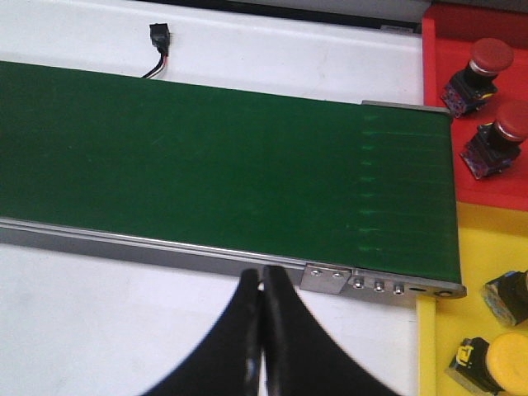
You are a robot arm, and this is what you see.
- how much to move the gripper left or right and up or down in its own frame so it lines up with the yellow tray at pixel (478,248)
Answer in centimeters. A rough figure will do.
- right: 19 cm, then down: 11 cm
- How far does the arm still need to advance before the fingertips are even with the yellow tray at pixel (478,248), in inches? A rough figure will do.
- approximately 9 in
